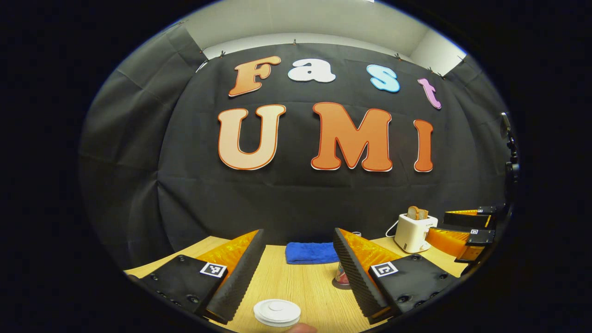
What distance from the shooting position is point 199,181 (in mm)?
592

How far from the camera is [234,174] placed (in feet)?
1.962

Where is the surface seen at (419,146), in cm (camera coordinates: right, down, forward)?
(57.8, -11.9, 51.2)

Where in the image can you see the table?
(296, 287)

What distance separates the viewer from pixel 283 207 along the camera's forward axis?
0.591 m

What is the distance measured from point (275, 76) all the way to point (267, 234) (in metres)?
0.860

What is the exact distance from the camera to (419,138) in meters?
0.511

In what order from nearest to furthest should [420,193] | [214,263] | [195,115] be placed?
[214,263]
[420,193]
[195,115]

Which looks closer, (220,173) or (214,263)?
(214,263)

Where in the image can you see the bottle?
[343,276]

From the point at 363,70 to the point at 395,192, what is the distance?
2.408 ft

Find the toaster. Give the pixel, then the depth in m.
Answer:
(415, 226), 0.366 m

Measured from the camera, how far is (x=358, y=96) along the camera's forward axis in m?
0.575

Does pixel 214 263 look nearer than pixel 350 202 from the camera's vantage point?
Yes

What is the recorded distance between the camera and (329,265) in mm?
401

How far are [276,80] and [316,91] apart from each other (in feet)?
0.689

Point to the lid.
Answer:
[276,311]

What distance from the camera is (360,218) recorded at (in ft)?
1.868

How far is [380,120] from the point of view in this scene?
0.549m

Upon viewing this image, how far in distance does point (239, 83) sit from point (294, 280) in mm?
975

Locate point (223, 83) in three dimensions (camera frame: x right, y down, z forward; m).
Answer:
(-0.411, -0.550, 0.625)
